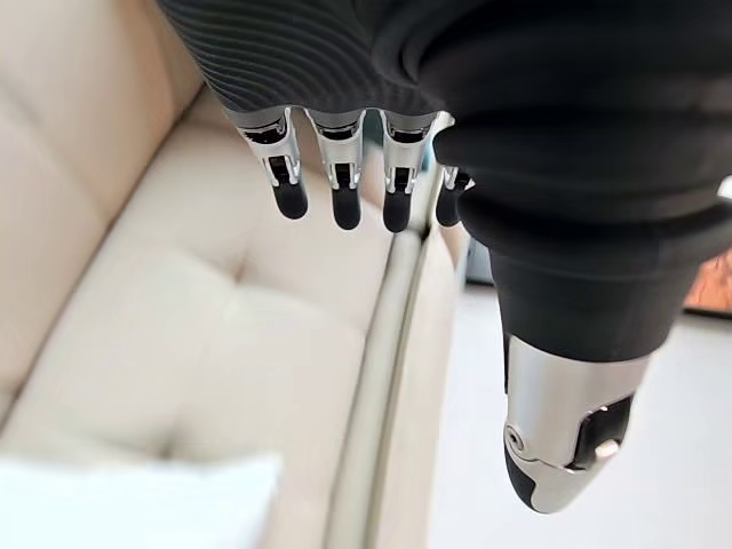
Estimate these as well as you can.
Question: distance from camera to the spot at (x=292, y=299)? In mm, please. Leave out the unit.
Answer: 482

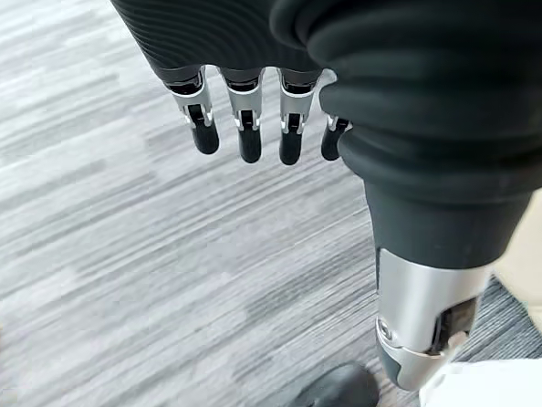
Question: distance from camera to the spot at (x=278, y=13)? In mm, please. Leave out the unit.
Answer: 55

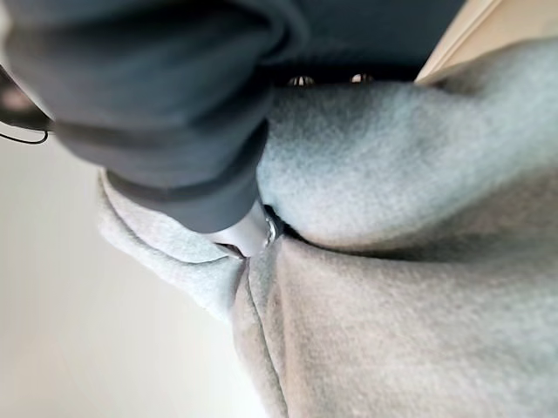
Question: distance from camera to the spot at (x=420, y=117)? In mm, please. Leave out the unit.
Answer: 77

